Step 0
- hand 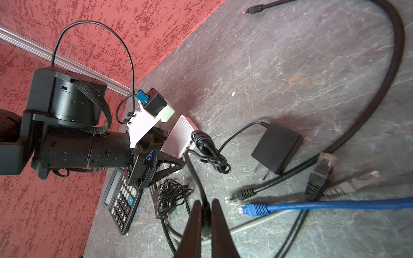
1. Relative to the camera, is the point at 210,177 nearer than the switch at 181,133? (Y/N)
Y
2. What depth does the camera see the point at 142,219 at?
That's 348 millimeters.
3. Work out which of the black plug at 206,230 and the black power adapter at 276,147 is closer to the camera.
The black plug is nearer the lens.
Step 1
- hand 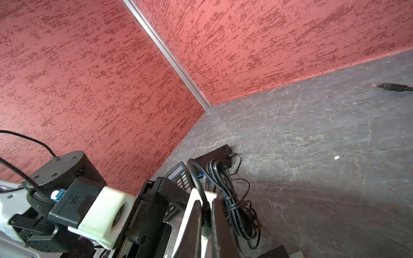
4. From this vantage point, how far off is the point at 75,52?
It's 621 millimeters away.
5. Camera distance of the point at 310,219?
I'd say 215 millimeters.
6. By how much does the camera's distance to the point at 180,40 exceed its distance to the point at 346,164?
Around 491 millimeters, I think.
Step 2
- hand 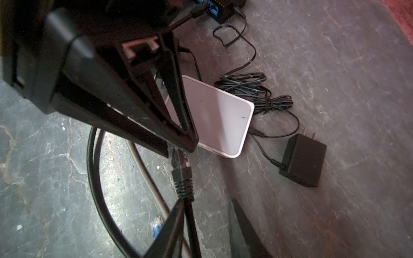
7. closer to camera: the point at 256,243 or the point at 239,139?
The nearer one is the point at 256,243.
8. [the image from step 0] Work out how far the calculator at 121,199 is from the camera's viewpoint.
About 405 millimeters from the camera.
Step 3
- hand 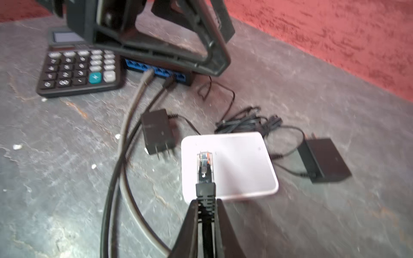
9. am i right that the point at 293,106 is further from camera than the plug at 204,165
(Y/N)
Y
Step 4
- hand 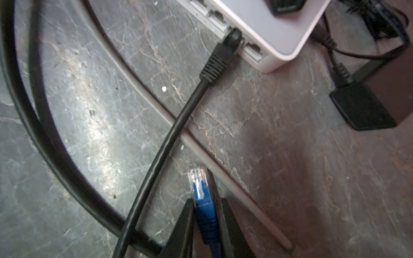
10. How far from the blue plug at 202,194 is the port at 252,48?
Somewhere around 92 millimeters.
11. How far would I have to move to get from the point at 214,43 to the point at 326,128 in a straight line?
It comes to 108 millimeters.
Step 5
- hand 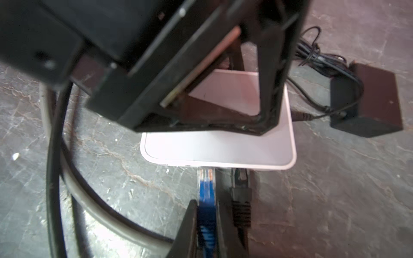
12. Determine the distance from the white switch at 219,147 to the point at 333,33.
The distance is about 191 millimeters.
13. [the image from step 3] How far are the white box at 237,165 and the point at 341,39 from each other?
Roughly 433 millimeters in a straight line.
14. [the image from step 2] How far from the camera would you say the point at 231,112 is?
178 millimeters, roughly.
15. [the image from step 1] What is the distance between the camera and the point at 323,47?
The point at 323,47 sits about 407 millimeters away.
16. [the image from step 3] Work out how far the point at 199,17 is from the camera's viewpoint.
That's 75 millimeters.
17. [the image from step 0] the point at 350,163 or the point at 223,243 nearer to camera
It's the point at 223,243.
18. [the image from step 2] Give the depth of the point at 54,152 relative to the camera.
It's about 171 millimeters away.
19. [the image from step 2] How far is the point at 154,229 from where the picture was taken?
Somewhere near 159 millimeters.
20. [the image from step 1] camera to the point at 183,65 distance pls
About 845 millimeters.
